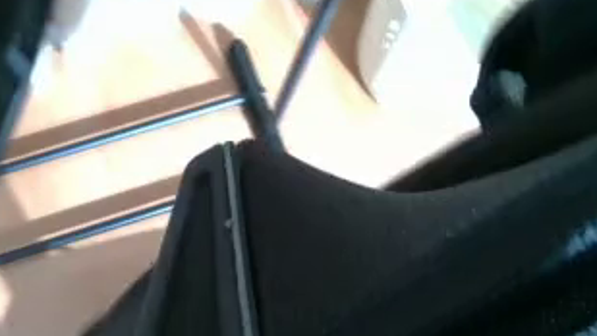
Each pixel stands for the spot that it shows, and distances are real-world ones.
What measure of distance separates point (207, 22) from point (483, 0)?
56.7cm

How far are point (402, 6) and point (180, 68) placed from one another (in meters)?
0.457

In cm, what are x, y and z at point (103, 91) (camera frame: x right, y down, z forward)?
(-38.3, -15.1, 119.7)

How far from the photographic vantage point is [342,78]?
1.321 m

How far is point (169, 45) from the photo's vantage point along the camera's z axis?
49.48 inches

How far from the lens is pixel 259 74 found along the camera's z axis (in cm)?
128.3

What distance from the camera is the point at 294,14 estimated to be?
1.344 meters

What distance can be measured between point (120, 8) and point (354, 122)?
1.660 feet

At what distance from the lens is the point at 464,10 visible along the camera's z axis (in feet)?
4.625

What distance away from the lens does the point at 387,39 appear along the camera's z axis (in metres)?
1.128

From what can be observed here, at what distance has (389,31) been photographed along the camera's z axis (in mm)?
1106

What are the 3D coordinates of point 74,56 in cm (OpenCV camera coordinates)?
(-42.8, -21.3, 115.7)

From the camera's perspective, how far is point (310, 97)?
1288 mm

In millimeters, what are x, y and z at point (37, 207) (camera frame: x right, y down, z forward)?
(-480, 72, 1098)

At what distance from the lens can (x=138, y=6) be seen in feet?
3.695

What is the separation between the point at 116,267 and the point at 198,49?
47.0cm
